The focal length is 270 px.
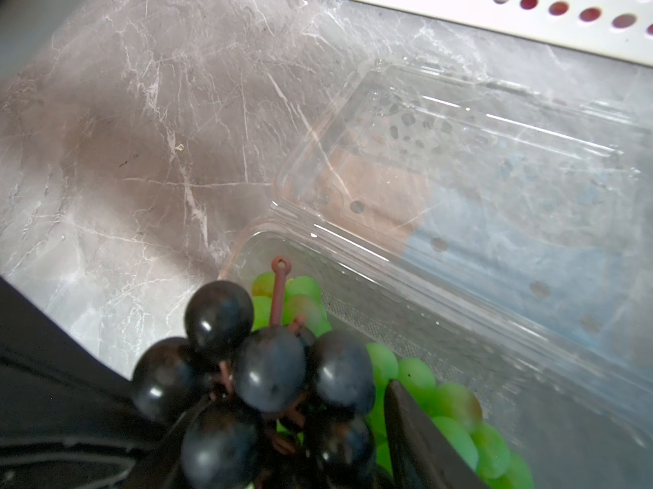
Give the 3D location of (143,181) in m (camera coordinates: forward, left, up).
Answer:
(0.216, 0.154, 0.049)

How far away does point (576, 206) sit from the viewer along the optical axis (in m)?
0.164

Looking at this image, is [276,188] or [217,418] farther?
[276,188]

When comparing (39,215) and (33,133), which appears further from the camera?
(33,133)

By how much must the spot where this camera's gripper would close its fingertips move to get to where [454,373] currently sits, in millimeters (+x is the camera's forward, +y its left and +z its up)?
(60, -76, -16)

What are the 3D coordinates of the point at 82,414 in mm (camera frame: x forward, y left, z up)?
(61, 59, -38)

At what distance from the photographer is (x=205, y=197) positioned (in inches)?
8.01

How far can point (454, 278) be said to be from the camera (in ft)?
0.545

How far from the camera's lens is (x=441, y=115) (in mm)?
187

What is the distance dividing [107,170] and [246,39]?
0.162 m

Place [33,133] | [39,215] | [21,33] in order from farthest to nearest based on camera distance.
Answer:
[21,33], [33,133], [39,215]

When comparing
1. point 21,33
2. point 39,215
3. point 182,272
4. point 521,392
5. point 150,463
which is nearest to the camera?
point 150,463

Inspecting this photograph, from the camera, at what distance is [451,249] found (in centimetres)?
17.0

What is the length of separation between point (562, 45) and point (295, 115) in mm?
171

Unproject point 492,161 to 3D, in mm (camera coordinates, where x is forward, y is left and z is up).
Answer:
(176, -100, 48)

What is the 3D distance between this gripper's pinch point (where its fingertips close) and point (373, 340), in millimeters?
78

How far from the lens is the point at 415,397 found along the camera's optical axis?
0.397 feet

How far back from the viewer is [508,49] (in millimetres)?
189

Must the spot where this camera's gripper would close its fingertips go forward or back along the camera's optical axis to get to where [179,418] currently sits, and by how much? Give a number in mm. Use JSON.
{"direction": "back", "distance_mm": 22}

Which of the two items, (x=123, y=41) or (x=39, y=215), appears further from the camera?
(x=123, y=41)

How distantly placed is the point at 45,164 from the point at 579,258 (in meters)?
0.422

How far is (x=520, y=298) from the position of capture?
0.159 metres

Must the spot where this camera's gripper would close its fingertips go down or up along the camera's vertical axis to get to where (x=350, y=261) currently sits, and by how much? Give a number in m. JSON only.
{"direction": "up", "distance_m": 0.039}

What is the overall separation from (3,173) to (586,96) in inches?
19.15

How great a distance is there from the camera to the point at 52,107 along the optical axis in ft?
0.838

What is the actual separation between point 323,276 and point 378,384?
73 millimetres

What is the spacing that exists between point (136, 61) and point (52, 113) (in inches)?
4.06
